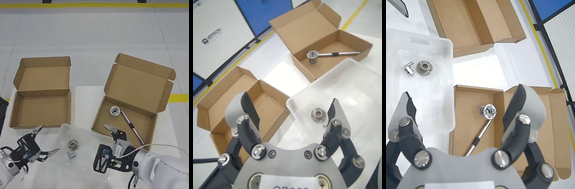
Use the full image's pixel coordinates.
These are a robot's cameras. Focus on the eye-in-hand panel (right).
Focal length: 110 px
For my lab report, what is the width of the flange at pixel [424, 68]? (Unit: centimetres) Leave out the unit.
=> 5.6
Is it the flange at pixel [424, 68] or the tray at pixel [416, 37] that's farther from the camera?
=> flange
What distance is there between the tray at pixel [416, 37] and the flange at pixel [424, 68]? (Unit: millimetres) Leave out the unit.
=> 110
